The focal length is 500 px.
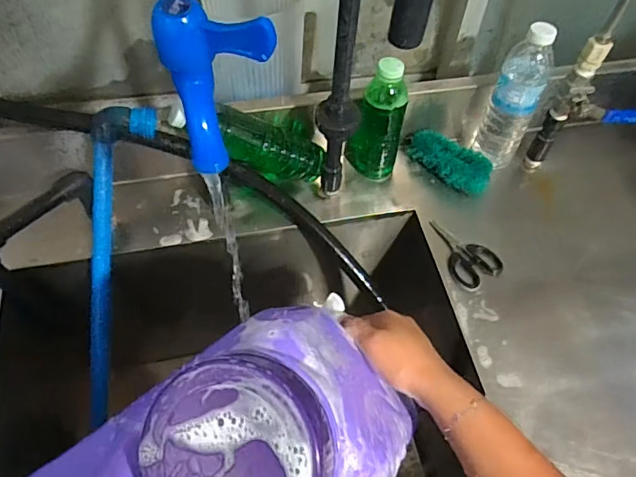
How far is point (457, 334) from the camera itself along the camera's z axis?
595 mm

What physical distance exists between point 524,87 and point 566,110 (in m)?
0.07

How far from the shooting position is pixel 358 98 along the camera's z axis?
0.64m

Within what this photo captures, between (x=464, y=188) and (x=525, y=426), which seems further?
(x=464, y=188)

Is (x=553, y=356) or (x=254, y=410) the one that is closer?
(x=254, y=410)

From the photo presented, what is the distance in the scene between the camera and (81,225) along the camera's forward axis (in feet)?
2.17

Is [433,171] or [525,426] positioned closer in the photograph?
[525,426]

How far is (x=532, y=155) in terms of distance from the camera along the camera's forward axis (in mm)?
722

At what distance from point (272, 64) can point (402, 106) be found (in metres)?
0.17

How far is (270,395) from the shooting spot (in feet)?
0.97

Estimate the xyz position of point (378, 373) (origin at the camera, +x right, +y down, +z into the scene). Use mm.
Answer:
(52, 116, 427)

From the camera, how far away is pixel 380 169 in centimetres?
71.0

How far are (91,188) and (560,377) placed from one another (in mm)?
585

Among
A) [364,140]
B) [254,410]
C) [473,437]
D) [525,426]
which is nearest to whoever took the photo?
[254,410]

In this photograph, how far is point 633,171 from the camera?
2.518ft

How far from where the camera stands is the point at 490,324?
589mm

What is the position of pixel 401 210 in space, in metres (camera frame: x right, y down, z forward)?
(0.117, -0.039, 0.689)

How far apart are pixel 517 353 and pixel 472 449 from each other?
22.0 cm

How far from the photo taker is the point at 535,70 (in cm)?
60.3

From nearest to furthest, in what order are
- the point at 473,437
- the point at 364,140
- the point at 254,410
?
the point at 254,410
the point at 473,437
the point at 364,140

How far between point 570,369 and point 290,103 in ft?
1.55

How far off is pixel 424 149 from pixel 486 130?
9.0 cm

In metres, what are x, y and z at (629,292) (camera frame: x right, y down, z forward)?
(0.397, 0.069, 0.619)
